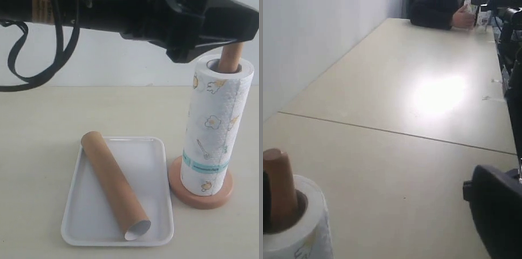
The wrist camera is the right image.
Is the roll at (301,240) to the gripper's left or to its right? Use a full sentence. With respect to the fingers, the roll at (301,240) is located on the left.
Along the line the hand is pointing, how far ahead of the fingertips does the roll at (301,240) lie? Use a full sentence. Moving straight along its axis, the tool tip reaches the level of the roll at (301,240) after 71 millimeters.
